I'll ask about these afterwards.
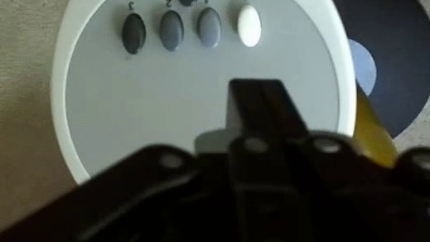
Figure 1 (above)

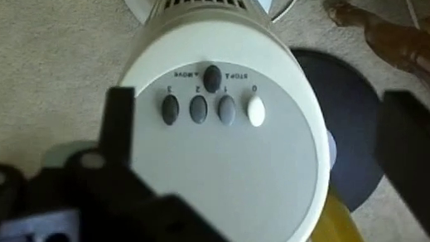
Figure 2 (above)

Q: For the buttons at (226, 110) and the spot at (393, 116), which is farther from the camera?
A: The buttons at (226, 110).
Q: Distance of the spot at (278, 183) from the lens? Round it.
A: 40 cm.
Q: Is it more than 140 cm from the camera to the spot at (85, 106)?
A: No.
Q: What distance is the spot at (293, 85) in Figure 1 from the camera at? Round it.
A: 29 cm.
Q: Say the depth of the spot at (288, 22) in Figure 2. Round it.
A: 111 cm.
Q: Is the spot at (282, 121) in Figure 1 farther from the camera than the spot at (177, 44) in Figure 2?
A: No.
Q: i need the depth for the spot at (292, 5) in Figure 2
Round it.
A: 110 cm.
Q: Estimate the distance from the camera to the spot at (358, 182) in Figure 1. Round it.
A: 12 cm.
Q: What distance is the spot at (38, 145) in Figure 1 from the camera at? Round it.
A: 114 cm.
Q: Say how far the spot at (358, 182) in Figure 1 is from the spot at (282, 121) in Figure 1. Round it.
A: 3 cm.
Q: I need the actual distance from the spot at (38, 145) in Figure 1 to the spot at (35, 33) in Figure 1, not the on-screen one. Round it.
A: 23 cm.
